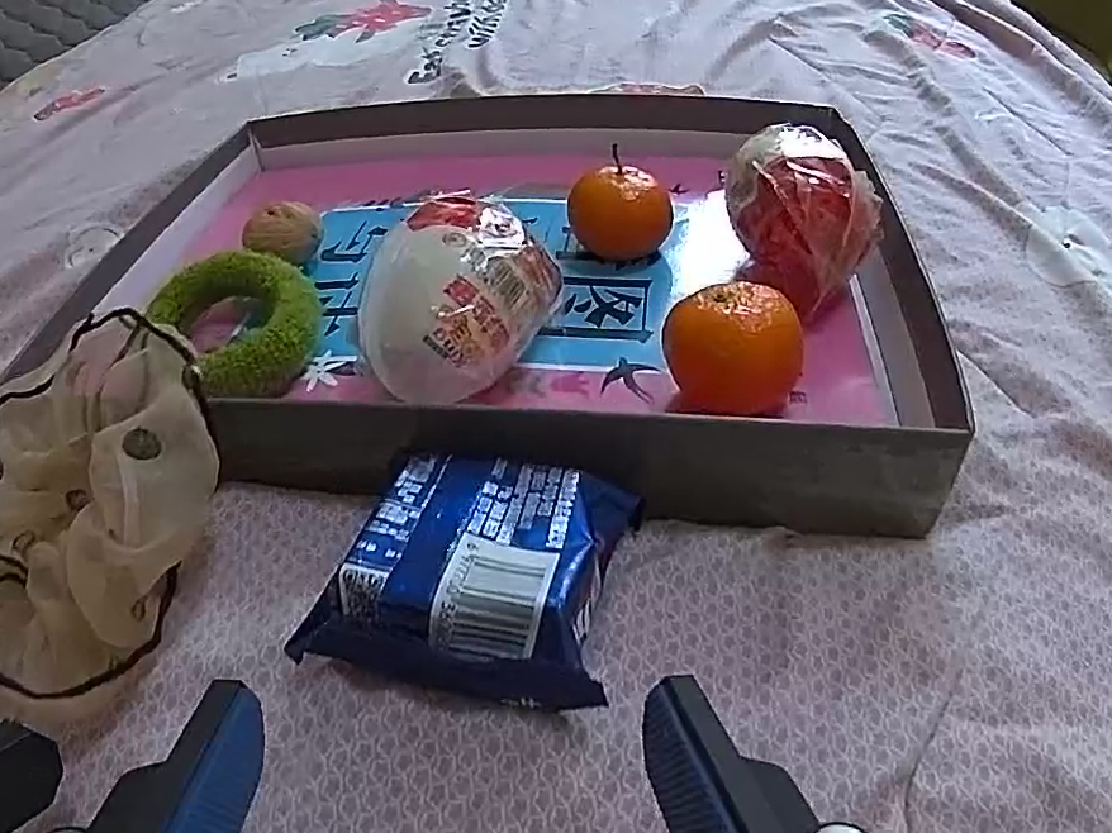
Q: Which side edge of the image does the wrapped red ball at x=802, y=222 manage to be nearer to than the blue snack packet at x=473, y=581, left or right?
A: right
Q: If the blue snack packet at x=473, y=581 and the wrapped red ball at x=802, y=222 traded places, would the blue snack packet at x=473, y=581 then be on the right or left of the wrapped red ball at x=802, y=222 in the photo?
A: right
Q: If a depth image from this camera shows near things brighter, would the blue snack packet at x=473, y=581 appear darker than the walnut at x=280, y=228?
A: no
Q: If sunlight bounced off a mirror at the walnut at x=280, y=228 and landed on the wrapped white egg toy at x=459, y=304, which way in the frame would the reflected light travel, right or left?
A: right
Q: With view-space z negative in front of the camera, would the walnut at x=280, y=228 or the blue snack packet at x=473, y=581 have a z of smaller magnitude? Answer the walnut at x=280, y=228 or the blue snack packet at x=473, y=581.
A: the blue snack packet
